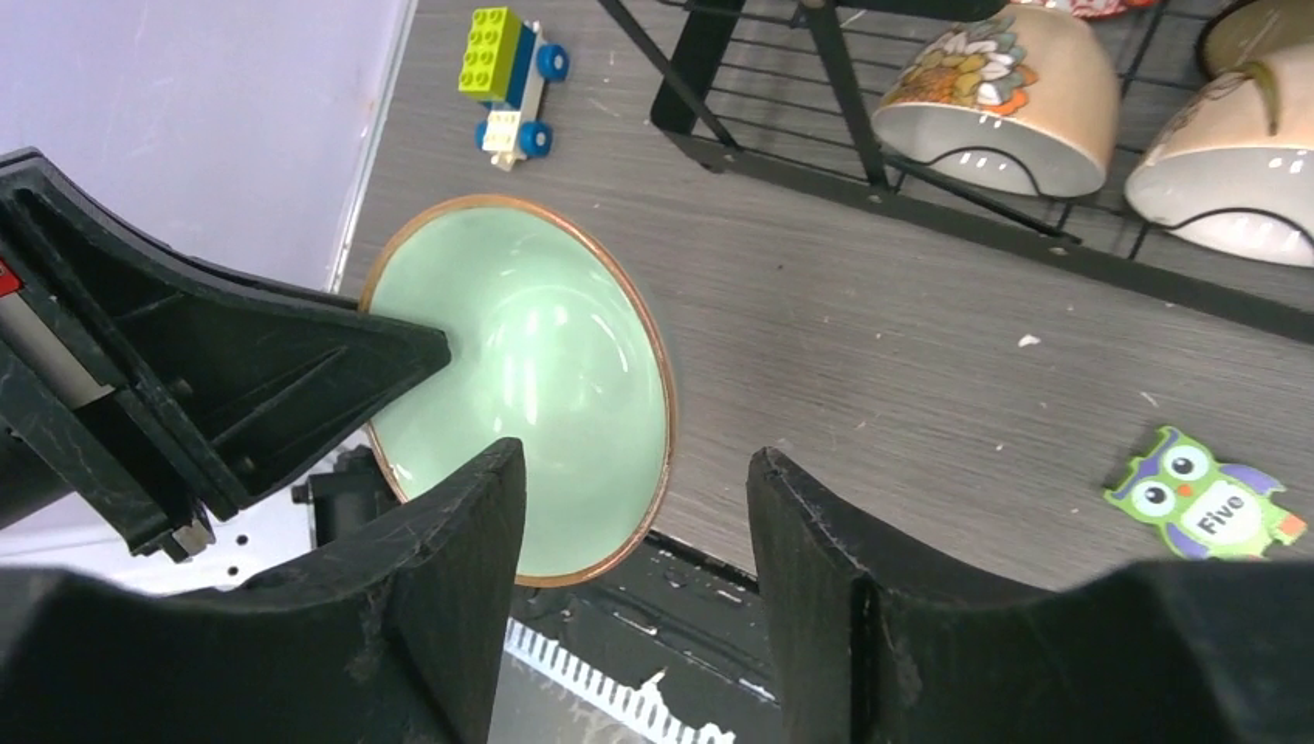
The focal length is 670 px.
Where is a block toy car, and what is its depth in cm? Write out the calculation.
Location: (518, 62)
Edges: (460, 78), (542, 97)
Span in the image = √((542 - 460)² + (97 - 78)²) = 84 px
Actual span ≈ 6.7 cm
Distance from the camera = focal length × actual span / span in the image = 670 × 6.7 / 84 = 53.4 cm
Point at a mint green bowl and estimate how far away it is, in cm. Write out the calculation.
Location: (495, 275)
Edges: (508, 197), (533, 585)
Span in the image = √((533 - 508)² + (585 - 197)²) = 389 px
Actual span ≈ 11.7 cm
Distance from the camera = focal length × actual span / span in the image = 670 × 11.7 / 389 = 20.2 cm
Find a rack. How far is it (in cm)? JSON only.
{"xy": [778, 70], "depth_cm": 46.1}
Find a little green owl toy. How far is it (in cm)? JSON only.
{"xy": [1192, 495], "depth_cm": 32.6}
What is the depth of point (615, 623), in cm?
48.4
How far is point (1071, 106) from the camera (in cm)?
28.6
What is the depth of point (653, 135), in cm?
50.6
